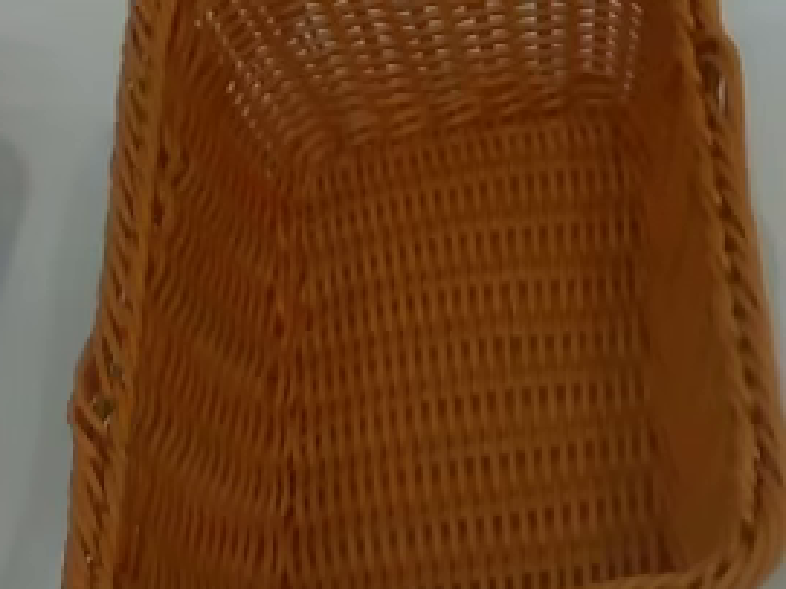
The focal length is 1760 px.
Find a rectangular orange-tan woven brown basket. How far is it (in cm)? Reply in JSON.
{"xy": [424, 282], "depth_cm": 61.8}
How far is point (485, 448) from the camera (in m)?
0.574
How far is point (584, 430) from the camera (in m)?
0.571
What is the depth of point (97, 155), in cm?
69.1
